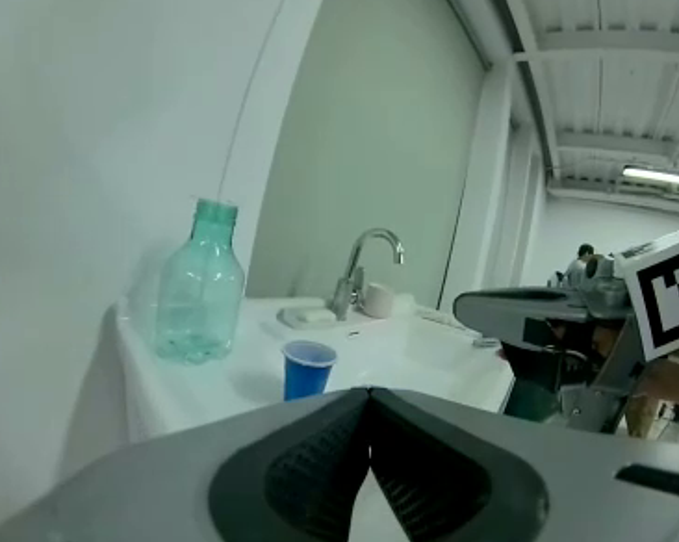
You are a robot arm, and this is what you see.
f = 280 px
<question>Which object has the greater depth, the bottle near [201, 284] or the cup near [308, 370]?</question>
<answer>The bottle.</answer>
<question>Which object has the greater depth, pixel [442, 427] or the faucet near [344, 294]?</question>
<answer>The faucet near [344, 294].</answer>
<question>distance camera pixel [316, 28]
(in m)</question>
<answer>0.693 m.</answer>
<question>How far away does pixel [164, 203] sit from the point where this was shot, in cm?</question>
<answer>44.4 cm.</answer>
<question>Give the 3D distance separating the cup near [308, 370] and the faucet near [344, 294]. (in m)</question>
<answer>0.421 m.</answer>
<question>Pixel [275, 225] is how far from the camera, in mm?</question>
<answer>784 mm.</answer>
